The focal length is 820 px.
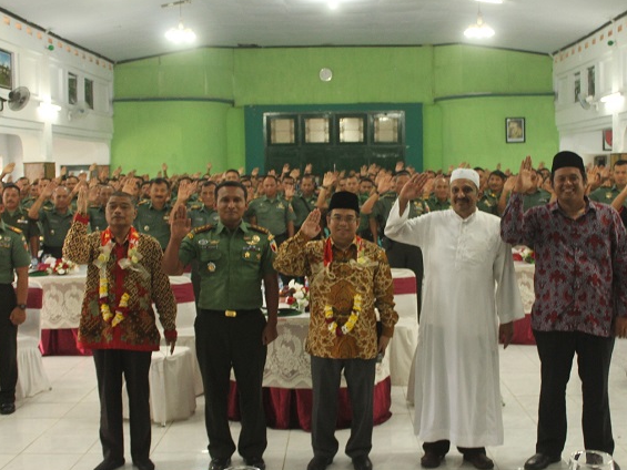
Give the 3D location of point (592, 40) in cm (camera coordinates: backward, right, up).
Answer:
(-1835, 632, 442)

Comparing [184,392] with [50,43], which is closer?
[184,392]

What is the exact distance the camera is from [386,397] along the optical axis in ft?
19.2

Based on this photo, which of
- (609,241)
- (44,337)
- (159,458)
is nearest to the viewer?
(609,241)

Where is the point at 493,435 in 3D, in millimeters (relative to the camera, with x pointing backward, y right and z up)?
(-4647, 1028, -1146)

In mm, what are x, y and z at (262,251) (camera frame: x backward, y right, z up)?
(-4724, -293, -93)

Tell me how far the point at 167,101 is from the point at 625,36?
1172cm

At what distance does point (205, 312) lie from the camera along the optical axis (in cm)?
470

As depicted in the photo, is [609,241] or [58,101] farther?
[58,101]

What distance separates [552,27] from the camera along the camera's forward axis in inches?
724

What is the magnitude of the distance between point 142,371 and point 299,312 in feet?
4.36

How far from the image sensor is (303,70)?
22.5m

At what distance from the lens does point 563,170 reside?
14.4 ft

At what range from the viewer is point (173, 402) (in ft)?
19.2

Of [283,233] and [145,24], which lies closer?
[283,233]

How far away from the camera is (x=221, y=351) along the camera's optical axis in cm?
470

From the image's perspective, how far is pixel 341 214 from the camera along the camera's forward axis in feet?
15.3

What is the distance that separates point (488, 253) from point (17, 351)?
3.84 metres

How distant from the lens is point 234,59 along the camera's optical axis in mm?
22463

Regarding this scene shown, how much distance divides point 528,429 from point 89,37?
51.5 ft

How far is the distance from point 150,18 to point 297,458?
14.3 m

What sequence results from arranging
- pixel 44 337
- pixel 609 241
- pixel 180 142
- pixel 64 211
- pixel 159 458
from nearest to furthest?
pixel 609 241, pixel 159 458, pixel 44 337, pixel 64 211, pixel 180 142

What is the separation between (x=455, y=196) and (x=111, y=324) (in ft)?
6.81
